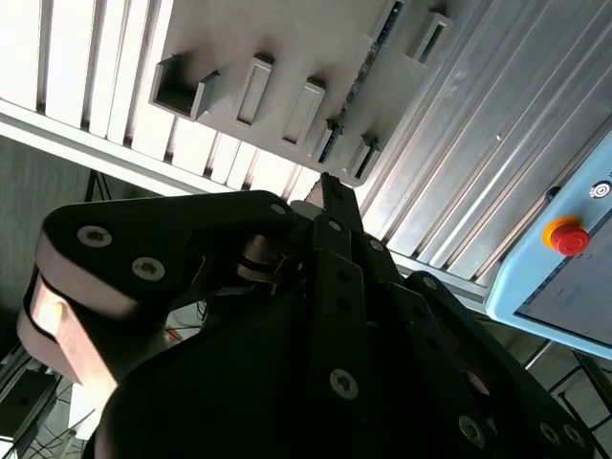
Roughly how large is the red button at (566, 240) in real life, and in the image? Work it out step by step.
True span: about 3.7 cm
Edge pixels: (555, 219), (574, 255)
Span in the image = sqrt((574 - 555)^2 + (255 - 219)^2) = 41 px
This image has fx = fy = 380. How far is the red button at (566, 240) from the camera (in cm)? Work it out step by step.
Distance from the camera = focal length * true span / span in the image = 380 * 3.7 / 41 = 34.3 cm
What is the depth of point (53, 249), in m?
0.072
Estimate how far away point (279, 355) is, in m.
0.076
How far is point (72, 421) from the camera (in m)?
1.930
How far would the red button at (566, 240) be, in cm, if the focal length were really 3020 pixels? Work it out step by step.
Distance from the camera = focal length * true span / span in the image = 3020 * 3.7 / 41 = 272.5 cm
